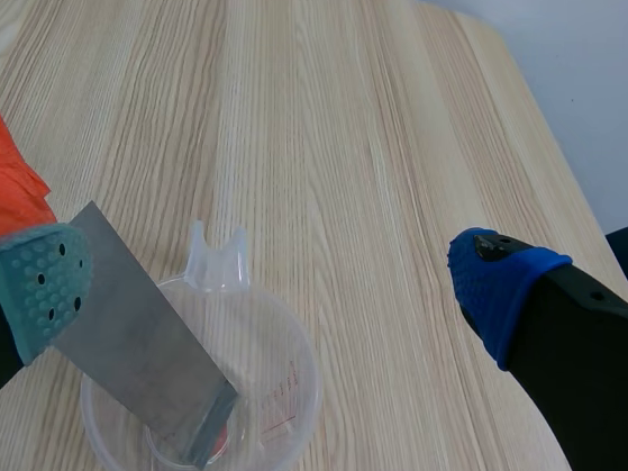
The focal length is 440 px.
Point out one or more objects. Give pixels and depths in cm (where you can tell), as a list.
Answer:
- beaker (272, 416)
- strip (148, 342): 18.5 cm

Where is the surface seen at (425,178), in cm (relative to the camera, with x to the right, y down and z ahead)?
(10.5, -5.4, 41.4)

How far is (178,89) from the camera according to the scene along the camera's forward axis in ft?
1.241

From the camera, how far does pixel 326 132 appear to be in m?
0.406

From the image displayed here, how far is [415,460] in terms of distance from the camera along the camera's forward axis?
26.9 cm

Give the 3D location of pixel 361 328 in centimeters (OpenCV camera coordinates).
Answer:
(3.3, 6.5, 30.7)

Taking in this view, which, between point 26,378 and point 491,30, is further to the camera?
point 491,30

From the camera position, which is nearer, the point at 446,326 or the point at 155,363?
the point at 155,363

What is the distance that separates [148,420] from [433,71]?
0.484 m

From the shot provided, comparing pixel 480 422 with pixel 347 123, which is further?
pixel 347 123

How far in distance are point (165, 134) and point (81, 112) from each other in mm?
64

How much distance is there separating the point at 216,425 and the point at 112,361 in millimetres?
91

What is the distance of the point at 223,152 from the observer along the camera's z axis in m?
0.355

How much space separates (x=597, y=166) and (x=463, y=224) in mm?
434

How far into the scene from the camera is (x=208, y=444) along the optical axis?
23.1 centimetres

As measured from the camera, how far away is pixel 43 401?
0.226 m

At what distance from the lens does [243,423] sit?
0.250 meters

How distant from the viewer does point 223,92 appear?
0.393 metres
